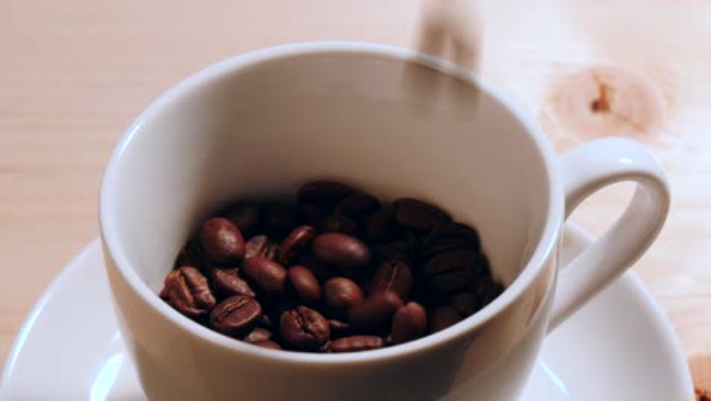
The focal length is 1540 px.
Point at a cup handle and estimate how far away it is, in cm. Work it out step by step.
Position in the image: (623, 231)
Opposite edges: (552, 330), (632, 142)
Size in the image = √((632 - 552)² + (330 - 142)²) = 204 px
Actual size ≈ 3.4 cm
Distance = focal length · actual size / size in the image = 1540 · 3.4 / 204 = 25.7 cm
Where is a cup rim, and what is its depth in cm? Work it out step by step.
Position in the image: (368, 356)
Opposite edges: (99, 201), (559, 210)
Size in the image = √((559 - 99)² + (210 - 201)²) = 460 px
Actual size ≈ 7.0 cm
Distance = focal length · actual size / size in the image = 1540 · 7.0 / 460 = 23.4 cm
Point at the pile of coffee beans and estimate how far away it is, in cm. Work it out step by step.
Position in the image: (330, 272)
Opposite edges: (166, 278), (488, 269)
Size in the image = √((488 - 166)² + (278 - 269)²) = 322 px
Actual size ≈ 5.7 cm
Distance = focal length · actual size / size in the image = 1540 · 5.7 / 322 = 27.3 cm
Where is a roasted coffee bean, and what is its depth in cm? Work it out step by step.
Position in the image: (341, 251)
Opposite edges: (312, 243), (369, 258)
Size in the image = √((369 - 312)² + (258 - 243)²) = 59 px
Actual size ≈ 1.1 cm
Distance = focal length · actual size / size in the image = 1540 · 1.1 / 59 = 28.7 cm
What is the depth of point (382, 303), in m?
0.257
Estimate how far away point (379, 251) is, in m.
0.283
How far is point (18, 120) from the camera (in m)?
0.343
